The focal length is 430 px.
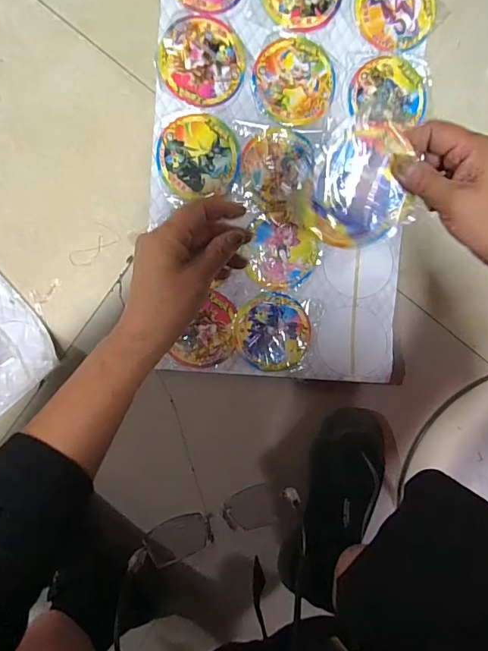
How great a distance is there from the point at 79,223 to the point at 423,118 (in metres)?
0.441

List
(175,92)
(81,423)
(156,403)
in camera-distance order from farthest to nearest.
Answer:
(156,403)
(175,92)
(81,423)

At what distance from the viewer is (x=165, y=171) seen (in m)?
0.509

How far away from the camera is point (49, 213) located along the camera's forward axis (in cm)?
51.8

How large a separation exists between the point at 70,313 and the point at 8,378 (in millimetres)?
104

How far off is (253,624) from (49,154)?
0.651 metres

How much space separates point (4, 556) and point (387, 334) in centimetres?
45.5

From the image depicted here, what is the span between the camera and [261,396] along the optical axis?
0.563 metres

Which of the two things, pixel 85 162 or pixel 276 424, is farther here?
pixel 276 424

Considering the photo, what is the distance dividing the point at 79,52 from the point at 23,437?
43.3 centimetres

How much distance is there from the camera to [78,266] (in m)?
0.525

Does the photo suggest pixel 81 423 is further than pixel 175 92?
No

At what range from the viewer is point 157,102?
1.646 feet

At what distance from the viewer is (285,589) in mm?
602

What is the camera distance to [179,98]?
0.498m

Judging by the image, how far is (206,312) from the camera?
537 millimetres

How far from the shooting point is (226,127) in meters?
0.503

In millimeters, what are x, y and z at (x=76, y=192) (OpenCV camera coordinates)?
(-199, -158, 515)

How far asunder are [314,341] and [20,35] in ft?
1.607

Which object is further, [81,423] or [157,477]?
[157,477]

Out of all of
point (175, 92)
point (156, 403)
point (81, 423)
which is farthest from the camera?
point (156, 403)

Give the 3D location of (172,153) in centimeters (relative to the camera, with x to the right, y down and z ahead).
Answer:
(-8.4, -20.2, 50.5)

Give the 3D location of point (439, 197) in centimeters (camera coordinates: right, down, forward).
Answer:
(14.3, -9.3, 31.1)
